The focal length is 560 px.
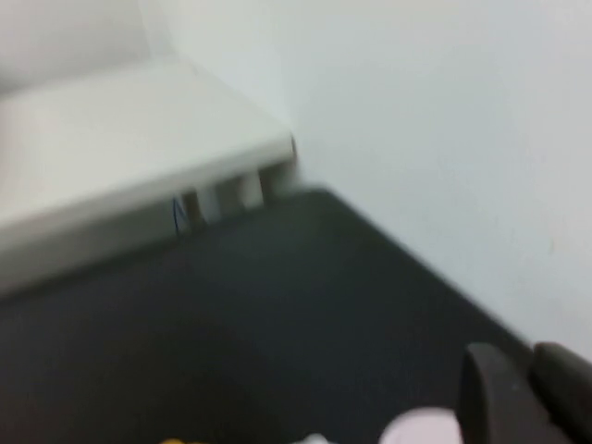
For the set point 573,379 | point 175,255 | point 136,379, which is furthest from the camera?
point 175,255

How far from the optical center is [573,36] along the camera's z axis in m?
0.354

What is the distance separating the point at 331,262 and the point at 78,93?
0.786m

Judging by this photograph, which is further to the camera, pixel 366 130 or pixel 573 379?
pixel 366 130

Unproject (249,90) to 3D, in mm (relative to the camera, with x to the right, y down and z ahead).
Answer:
(-61, -217, 874)

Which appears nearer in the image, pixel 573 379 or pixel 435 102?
pixel 573 379

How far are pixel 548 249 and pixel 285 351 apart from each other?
0.235 metres

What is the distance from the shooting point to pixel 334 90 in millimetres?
637

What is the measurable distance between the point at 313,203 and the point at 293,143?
5.62 inches

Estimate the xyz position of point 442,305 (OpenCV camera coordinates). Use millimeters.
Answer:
(148, 74, 540)

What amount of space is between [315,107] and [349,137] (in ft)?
0.245

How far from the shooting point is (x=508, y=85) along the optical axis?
0.411 meters

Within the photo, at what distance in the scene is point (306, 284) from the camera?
0.582 meters

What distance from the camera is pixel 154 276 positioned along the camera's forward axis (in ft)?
2.035

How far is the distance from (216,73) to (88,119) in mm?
249

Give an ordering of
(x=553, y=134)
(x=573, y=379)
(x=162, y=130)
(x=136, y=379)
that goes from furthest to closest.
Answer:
(x=162, y=130)
(x=136, y=379)
(x=553, y=134)
(x=573, y=379)

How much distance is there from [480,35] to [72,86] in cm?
99.7

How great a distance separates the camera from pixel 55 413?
1.549 feet

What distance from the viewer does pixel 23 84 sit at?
1264 millimetres

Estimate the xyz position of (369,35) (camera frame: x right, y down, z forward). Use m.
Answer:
(0.077, -0.185, 0.537)

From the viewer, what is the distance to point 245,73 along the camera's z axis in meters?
0.858

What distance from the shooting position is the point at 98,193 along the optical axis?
2.551 feet

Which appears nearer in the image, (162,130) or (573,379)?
(573,379)
